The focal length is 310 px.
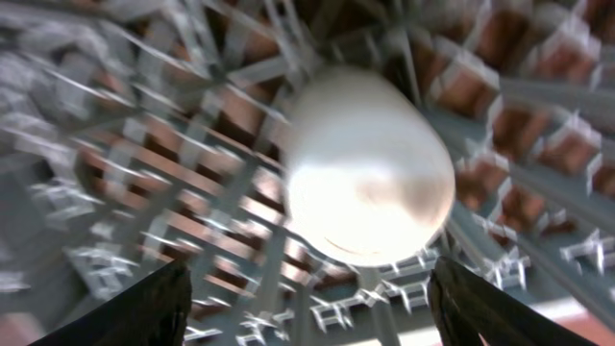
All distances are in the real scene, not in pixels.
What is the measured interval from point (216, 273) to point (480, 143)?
212 millimetres

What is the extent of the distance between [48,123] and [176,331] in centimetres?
18.3

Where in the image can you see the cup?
(370,178)

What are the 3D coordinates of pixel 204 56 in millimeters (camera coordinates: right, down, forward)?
(-58, -66, 179)

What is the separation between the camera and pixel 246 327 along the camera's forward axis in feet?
0.81

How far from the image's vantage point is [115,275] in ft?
0.76

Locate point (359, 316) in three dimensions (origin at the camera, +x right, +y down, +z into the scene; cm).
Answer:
(4.5, 11.8, 25.2)

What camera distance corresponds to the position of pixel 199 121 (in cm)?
19.8

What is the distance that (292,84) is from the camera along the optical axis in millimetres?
183

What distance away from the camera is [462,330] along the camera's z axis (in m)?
0.08

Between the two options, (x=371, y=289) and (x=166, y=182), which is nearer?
(x=166, y=182)

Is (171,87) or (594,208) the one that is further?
(171,87)

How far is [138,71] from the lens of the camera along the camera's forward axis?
183 millimetres

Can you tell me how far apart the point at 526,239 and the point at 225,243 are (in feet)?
0.69

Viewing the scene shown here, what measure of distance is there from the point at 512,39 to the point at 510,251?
13.8 centimetres

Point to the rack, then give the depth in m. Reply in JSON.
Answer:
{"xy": [145, 144], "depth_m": 0.212}

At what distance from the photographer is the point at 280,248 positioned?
0.662ft

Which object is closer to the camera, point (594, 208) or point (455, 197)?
point (594, 208)

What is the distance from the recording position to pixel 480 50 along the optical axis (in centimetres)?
18.0
